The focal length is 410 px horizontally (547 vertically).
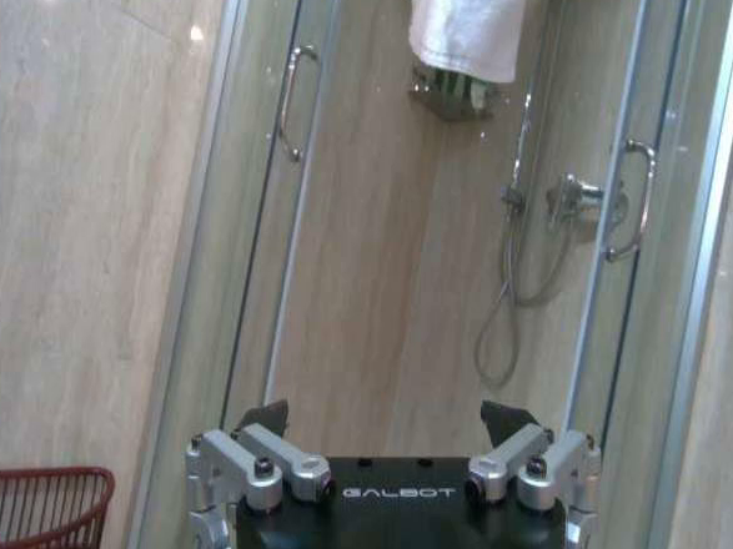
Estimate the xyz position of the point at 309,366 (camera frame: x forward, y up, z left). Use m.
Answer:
(1.324, -0.223, 0.185)

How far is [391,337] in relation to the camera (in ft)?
5.042

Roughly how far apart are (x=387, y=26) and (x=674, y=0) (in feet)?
2.892

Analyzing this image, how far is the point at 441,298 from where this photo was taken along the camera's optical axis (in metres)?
1.486

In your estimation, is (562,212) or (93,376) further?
(562,212)

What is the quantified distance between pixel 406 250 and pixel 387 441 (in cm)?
55.3

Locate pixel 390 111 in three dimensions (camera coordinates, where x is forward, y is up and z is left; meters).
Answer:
(1.438, 0.431, -0.085)

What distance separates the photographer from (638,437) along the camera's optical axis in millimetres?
958

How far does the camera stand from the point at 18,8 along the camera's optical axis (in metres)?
0.826

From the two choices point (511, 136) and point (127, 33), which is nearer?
point (127, 33)

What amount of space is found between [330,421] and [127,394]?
630mm

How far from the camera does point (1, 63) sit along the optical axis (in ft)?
2.680

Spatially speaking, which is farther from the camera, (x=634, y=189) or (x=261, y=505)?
(x=634, y=189)

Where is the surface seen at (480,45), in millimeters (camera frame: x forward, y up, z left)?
(570, 240, -159)

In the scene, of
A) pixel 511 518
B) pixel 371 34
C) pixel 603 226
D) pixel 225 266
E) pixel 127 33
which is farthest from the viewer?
pixel 371 34

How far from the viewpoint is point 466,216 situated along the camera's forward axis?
1.462 m

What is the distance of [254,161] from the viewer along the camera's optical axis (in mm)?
1130

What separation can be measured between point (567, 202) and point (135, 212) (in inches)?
45.02

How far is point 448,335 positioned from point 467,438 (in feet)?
0.888

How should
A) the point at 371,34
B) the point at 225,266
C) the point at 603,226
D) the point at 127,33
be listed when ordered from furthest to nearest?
1. the point at 371,34
2. the point at 225,266
3. the point at 127,33
4. the point at 603,226

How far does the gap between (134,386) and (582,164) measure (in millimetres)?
1307

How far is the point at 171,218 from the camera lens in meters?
1.033

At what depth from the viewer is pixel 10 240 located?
2.779ft
